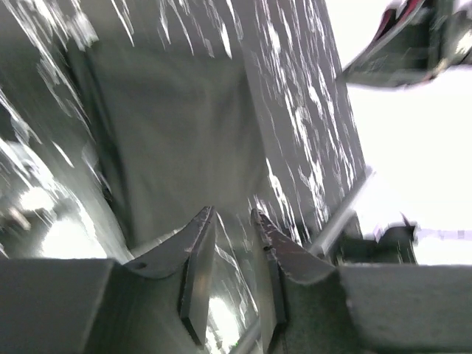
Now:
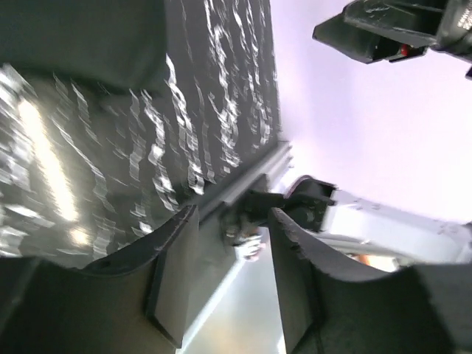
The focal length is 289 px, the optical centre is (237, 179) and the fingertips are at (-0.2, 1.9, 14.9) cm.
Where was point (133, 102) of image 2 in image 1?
[249, 204]
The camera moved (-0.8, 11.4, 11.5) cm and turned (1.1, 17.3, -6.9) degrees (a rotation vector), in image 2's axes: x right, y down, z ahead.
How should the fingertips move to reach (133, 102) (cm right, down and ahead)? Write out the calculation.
In image 1: (249, 204)
Lens distortion: small
With the camera's turn undone = (249, 204) rotated by (-1.1, -17.3, 6.9) degrees = (157, 207)
Shift in y = 207 - 102 = 105 px
Pixels from centre = 207 - 179 = 28 px
Depth = (focal length * move down - pixels from centre * move ahead) / shift = (289 * 11.4 - 28 * 11.5) / 105 = (3294.6 - 322) / 105 = 2972.6 / 105 = 28.3 cm
Right of the camera = (x - centre x) * depth / focal length = (133 - 237) * 28.3 / 289 = -10.2 cm
Down from the camera = (y - centre y) * depth / focal length = (102 - 179) * 28.3 / 289 = -7.5 cm
Offset = (right, down, depth) - fingertips = (-10.2, -7.5, 28.3) - (-0.2, 1.9, 14.9) = (-10.0, -9.4, 13.4) cm
Would closing now pinch that exact spot? no
